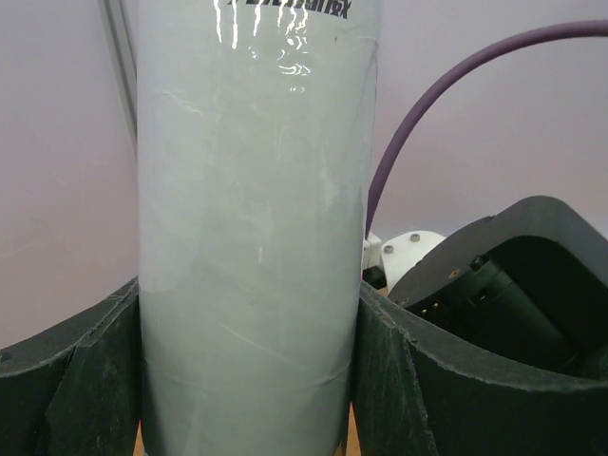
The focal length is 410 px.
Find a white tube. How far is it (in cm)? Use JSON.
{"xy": [258, 71], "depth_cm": 8.3}
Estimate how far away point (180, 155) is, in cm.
8.9
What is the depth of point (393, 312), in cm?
10.7
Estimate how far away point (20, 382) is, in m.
0.060
